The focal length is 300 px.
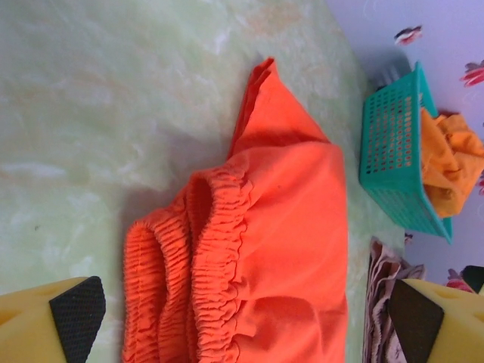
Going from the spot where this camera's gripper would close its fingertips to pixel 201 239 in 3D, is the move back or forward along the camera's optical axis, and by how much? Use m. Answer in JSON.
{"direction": "forward", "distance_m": 0.095}

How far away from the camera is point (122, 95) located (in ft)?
0.668

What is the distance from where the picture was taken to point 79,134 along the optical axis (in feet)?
0.592

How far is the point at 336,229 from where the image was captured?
35.2 centimetres

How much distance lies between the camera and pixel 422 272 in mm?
631

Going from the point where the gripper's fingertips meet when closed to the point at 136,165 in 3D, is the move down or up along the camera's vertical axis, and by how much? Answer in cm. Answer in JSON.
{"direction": "up", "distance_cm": 4.1}

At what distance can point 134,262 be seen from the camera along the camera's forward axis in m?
0.186

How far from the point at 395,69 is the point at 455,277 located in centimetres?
52.4

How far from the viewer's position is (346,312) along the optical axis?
367mm

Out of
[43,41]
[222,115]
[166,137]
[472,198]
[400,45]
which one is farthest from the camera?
[472,198]

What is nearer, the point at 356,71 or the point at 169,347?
the point at 169,347

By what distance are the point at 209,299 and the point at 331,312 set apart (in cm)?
21.5

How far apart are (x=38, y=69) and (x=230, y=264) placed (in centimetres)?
16.9

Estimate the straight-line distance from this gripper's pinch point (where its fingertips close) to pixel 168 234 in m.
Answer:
0.101

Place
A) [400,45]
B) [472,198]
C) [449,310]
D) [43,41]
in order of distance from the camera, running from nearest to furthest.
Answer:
[449,310] → [43,41] → [400,45] → [472,198]

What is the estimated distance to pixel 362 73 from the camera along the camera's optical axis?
24.14 inches

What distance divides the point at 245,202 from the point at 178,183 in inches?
2.26

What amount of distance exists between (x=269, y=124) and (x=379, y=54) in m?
0.412

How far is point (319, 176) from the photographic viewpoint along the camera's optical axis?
0.309 meters

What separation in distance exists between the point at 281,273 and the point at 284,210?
2.39 inches

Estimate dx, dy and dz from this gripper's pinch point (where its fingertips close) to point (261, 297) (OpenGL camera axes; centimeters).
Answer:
(1.5, -6.4, -14.5)

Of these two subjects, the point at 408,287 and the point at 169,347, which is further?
the point at 169,347

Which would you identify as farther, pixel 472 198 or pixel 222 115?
pixel 472 198

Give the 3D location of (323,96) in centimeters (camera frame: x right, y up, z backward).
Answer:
(12.7, 13.1, -45.7)

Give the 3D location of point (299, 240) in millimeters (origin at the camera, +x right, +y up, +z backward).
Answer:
(57, -59, -295)

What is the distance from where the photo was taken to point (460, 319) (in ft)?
0.212

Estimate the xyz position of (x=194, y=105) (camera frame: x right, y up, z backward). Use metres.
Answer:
(-0.041, 0.064, -0.253)
